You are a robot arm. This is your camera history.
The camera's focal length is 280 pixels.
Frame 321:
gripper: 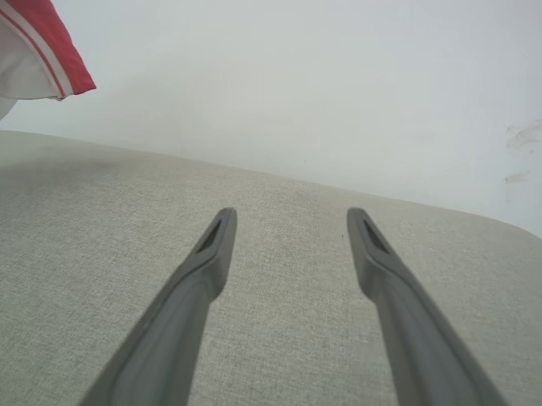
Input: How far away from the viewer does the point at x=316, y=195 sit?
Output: Somewhere near 41.2 cm.
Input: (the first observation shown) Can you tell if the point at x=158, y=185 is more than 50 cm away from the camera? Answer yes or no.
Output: no
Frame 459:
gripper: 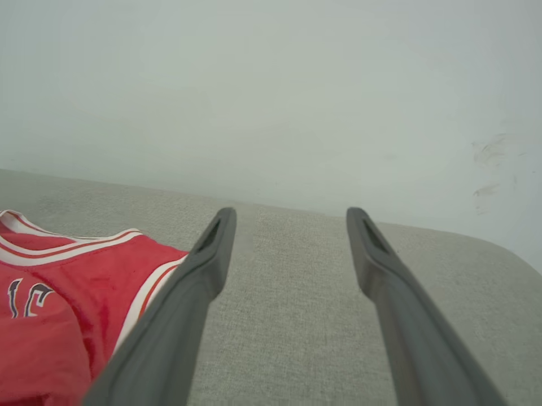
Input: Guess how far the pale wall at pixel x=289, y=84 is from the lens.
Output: Somewhere near 52.2 cm.
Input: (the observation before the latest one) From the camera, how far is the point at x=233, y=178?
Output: Around 42.9 cm.
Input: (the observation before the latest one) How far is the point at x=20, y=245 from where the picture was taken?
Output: The camera is 26.3 cm from the point at x=20, y=245.
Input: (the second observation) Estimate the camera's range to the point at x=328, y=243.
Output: I'd estimate 35.3 cm.
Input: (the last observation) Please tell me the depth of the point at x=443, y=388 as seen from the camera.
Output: That's 5.1 cm.
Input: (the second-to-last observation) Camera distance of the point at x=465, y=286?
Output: Close to 26.8 cm.
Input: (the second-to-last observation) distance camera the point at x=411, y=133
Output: That's 54.5 cm.
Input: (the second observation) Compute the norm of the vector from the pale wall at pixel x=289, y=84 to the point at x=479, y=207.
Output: It comes to 48.1 cm.
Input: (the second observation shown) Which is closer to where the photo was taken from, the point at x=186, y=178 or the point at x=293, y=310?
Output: The point at x=293, y=310 is nearer the lens.
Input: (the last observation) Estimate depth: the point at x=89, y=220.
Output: Depth: 35.8 cm.
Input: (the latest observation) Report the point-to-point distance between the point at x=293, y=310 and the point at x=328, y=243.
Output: About 12.5 cm, straight-line.
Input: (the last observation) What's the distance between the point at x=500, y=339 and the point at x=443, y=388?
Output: ~27.9 cm
